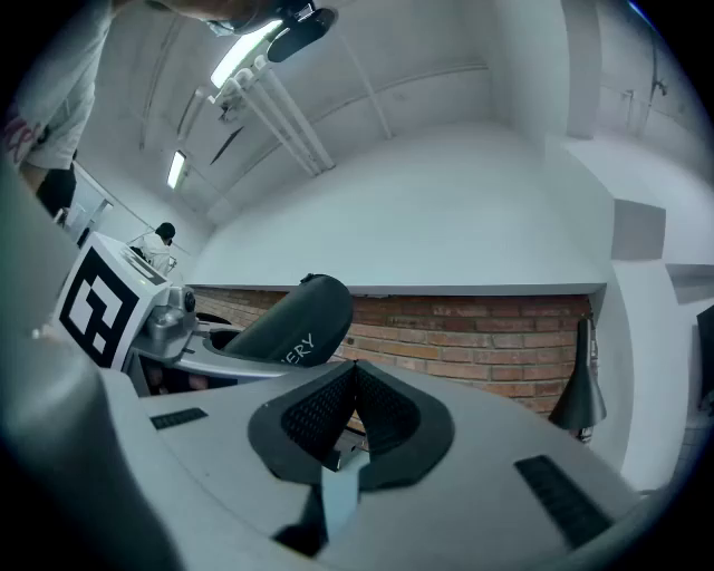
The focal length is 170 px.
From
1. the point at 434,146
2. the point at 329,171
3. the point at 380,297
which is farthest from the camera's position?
the point at 329,171

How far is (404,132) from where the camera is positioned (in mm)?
1400

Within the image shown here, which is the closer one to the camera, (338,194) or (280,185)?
(338,194)

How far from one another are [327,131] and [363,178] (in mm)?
1069

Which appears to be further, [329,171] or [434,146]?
[329,171]

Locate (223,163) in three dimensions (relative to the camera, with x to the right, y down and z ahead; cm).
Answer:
(-216.9, -194.0, 192.4)

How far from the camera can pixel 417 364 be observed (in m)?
0.587

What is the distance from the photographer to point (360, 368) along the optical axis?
0.323ft

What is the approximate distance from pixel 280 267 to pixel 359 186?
32.78 inches

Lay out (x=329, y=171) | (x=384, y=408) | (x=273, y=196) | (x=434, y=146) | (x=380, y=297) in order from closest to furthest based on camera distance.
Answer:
(x=384, y=408), (x=380, y=297), (x=434, y=146), (x=329, y=171), (x=273, y=196)

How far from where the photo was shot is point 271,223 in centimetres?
157.1

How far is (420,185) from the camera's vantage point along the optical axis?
0.897m

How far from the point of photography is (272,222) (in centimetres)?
157.2

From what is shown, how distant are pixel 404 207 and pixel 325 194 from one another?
0.822 meters

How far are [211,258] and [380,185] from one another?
2.843m

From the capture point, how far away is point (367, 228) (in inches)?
35.99

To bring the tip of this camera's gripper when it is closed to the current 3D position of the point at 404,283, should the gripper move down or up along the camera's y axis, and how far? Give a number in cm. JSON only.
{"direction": "up", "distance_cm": 5.5}

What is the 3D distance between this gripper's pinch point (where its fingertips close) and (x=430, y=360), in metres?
0.588

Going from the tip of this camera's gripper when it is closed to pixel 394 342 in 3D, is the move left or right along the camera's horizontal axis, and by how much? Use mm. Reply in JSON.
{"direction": "right", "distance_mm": 150}

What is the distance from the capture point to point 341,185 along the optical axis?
1310 millimetres

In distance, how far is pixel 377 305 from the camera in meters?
0.779

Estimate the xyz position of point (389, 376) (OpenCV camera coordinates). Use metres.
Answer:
(0.017, 0.050, 0.085)

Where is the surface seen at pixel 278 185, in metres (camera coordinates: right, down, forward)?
(-1.240, -1.516, 2.237)

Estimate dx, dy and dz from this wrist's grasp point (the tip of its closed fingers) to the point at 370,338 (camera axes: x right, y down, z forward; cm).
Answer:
(5.8, 18.3, 61.0)

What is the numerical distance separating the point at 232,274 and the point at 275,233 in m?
0.627

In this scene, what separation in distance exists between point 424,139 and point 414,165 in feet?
1.586

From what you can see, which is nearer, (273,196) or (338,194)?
(338,194)
